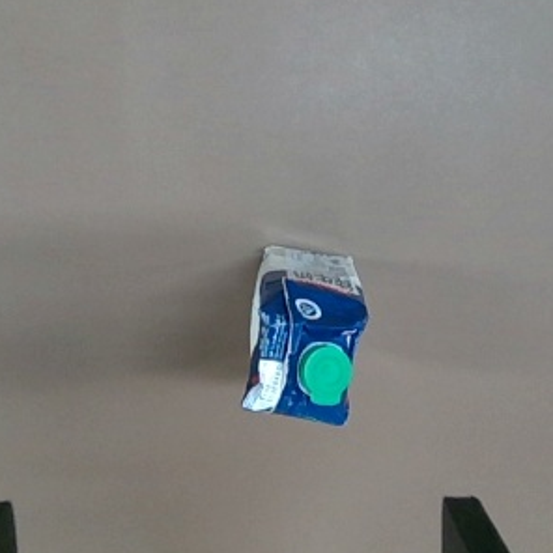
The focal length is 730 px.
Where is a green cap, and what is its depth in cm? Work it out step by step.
Pixel: (324, 367)
Edge pixels: (326, 344), (326, 406)
Apparent size = 406 - 344 = 62 px
Real size ≈ 3.6 cm
Distance from the camera = focal length × real size / apparent size = 730 × 3.6 / 62 = 42.4 cm
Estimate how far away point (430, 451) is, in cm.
64.9
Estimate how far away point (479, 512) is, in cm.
14.5
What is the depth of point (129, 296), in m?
0.628
